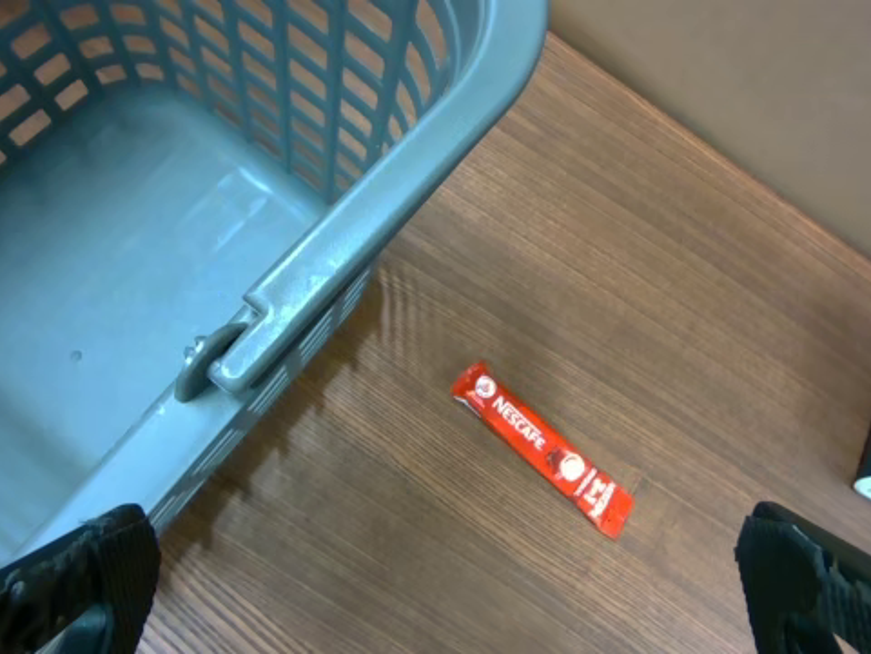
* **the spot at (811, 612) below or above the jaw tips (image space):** below
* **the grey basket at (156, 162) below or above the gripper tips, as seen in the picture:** above
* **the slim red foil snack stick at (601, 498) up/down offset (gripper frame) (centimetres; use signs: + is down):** 22
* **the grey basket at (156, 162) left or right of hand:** left
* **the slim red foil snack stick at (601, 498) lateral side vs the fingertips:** right
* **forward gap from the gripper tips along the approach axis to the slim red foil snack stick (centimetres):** 25
